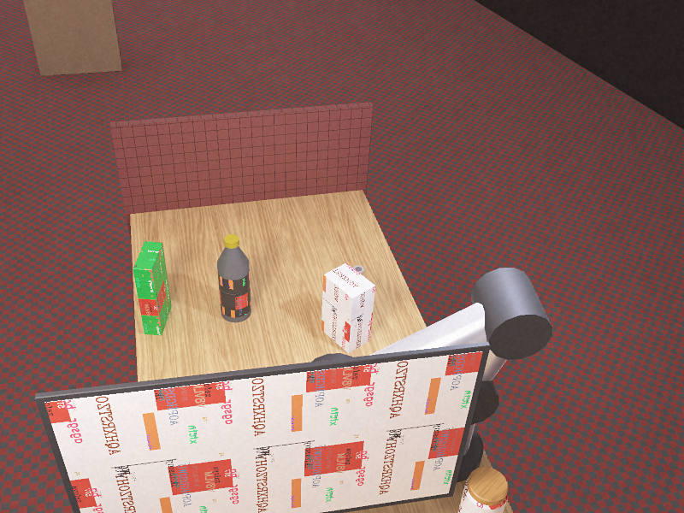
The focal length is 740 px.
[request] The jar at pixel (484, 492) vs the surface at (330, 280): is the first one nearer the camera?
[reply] Yes.
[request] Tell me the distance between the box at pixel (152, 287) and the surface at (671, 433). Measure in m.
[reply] 1.80 metres.
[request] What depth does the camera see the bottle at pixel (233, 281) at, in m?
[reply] 1.50 metres.
